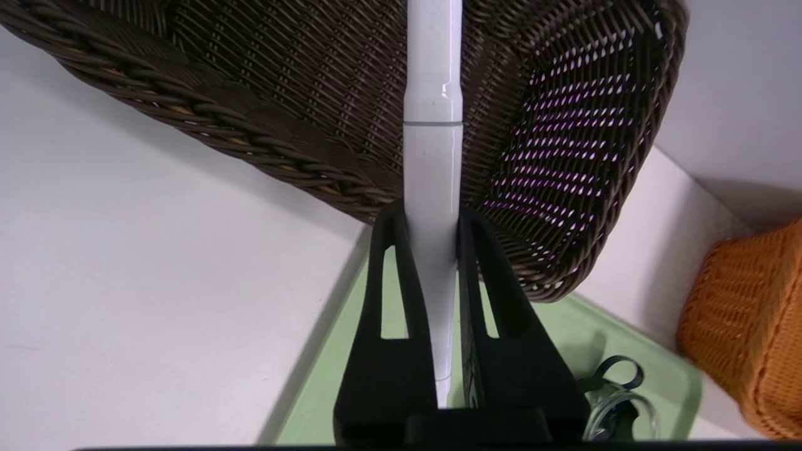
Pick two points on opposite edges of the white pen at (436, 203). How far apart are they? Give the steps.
True size ~ 1.6 cm
Edges: (404, 203), (458, 203)
Size in the image = 458 - 404 = 54 px
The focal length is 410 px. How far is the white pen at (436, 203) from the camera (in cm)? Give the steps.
Distance = focal length * true size / size in the image = 410 * 1.6 / 54 = 12.1 cm
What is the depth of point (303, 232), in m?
0.27
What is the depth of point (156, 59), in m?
0.16
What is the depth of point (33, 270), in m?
0.22
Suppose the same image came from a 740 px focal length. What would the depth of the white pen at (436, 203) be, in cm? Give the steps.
Distance = focal length * true size / size in the image = 740 * 1.6 / 54 = 21.9 cm
